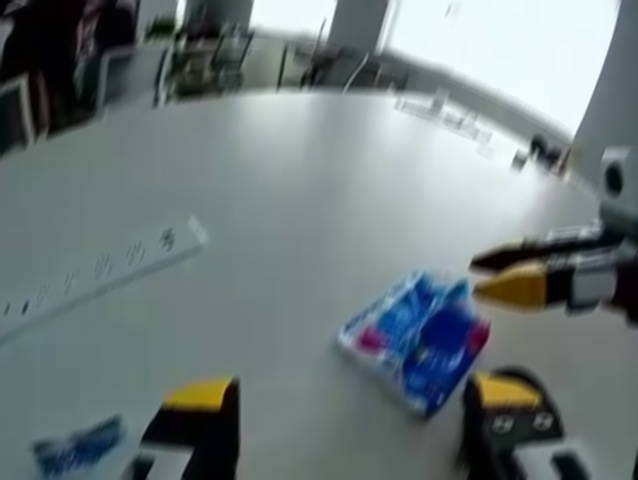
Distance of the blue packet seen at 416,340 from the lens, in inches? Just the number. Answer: 8.6
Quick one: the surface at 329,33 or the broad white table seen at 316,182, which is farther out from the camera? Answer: surface at 329,33
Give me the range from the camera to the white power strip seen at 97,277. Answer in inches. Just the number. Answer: 9.8
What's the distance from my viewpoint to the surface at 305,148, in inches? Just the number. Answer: 21.8
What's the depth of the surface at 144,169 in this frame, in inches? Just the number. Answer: 16.5
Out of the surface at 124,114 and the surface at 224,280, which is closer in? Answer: surface at 224,280
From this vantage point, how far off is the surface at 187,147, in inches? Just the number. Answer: 19.6
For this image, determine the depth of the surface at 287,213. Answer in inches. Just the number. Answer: 15.1
